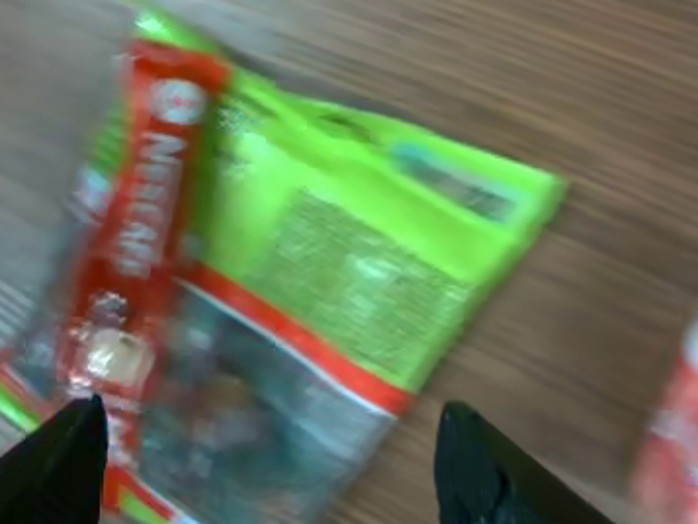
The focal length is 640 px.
Is the green packet inside 9 centimetres of the manipulator's finger tips?
Options: No | Yes
-> No
